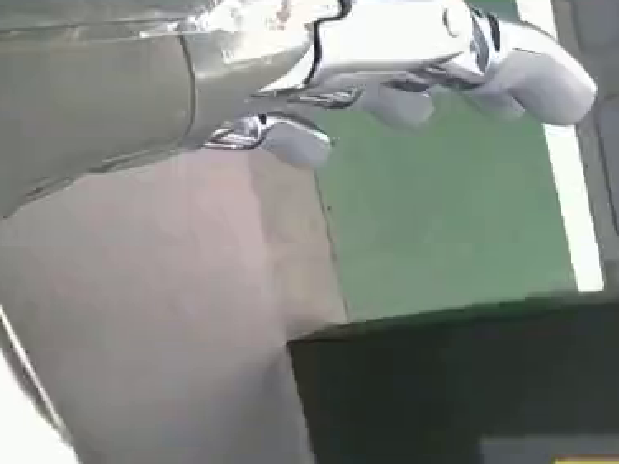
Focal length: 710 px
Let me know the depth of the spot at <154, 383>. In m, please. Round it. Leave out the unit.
0.27
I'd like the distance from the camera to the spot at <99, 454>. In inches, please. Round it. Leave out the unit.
10
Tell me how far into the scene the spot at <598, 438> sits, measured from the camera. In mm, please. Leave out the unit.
222
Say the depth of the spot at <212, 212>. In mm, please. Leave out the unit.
300
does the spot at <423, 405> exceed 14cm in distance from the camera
yes
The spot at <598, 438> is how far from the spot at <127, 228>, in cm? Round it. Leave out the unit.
18
